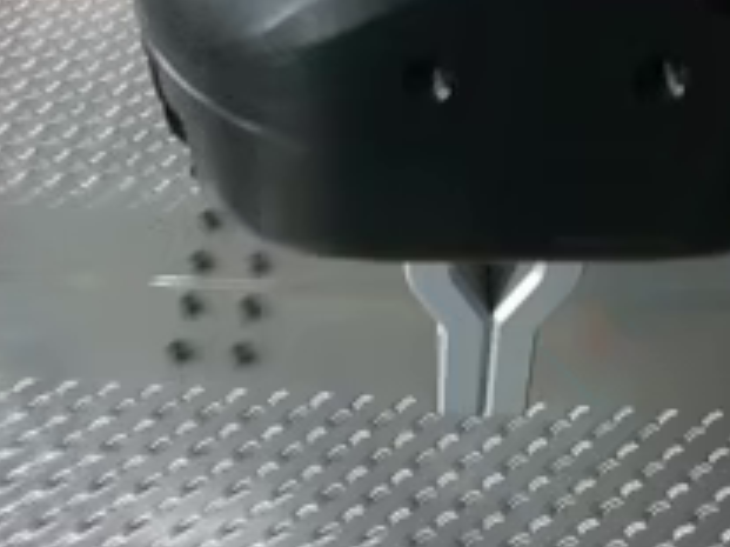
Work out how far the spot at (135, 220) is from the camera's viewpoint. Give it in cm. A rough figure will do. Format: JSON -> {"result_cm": 58}
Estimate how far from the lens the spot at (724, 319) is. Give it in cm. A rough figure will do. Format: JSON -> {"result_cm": 52}
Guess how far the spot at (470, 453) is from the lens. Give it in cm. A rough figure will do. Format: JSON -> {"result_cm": 47}
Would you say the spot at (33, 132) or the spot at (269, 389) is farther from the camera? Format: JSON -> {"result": "spot at (33, 132)"}
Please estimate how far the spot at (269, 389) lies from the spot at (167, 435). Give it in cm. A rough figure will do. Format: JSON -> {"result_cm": 5}
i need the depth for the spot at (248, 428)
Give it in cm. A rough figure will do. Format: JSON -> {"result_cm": 49}
